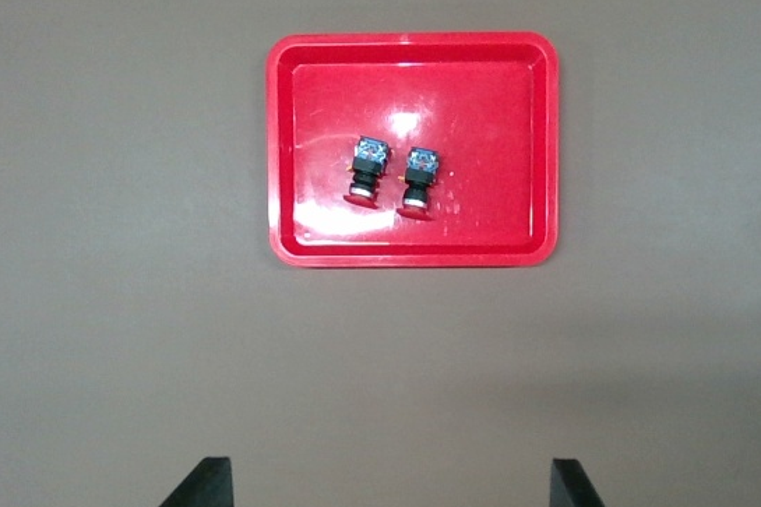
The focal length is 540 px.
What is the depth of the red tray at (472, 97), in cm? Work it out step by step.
Real size: about 33.3 cm
Edges: (268, 149), (557, 149)
Size in pixels = 557 - 268 = 289 px
Distance = focal length * real size / size in pixels = 540 * 33.3 / 289 = 62.2 cm
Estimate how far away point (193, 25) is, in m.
0.640
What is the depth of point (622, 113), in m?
0.642
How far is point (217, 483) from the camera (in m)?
0.140
